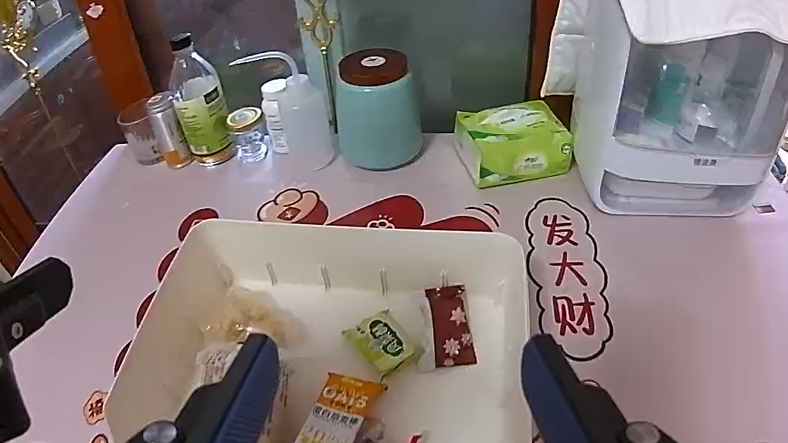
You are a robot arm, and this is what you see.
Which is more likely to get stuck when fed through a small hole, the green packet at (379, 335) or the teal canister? The teal canister
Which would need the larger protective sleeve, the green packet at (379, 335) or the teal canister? The teal canister
